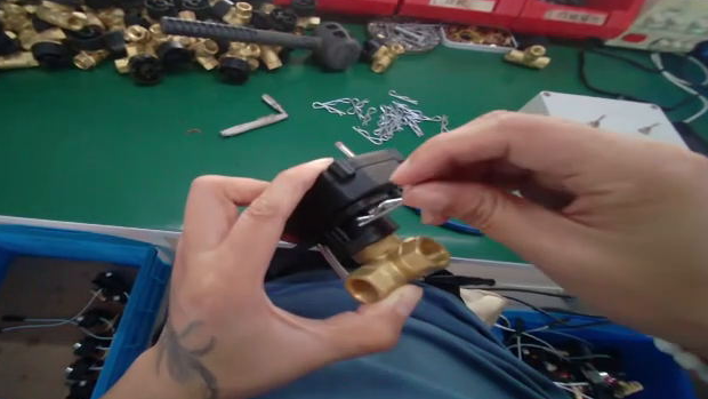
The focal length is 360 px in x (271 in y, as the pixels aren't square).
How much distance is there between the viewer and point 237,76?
0.357 meters

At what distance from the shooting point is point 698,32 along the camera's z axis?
22.50 inches

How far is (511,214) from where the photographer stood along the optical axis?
12.9cm

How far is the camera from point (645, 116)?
37.2 centimetres

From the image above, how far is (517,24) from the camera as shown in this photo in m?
0.519

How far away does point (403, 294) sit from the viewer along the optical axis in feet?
0.472

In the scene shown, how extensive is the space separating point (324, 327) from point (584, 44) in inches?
25.85

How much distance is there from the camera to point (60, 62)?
323 millimetres

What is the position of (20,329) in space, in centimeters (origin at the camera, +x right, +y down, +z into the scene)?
(-78.7, 41.3, 73.6)

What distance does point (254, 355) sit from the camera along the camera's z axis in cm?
12.8

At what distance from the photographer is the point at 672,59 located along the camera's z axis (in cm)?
60.2

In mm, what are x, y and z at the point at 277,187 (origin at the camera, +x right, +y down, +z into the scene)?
(-30, -6, 137)

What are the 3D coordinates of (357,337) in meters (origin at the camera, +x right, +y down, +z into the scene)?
(0.000, 0.066, 0.134)
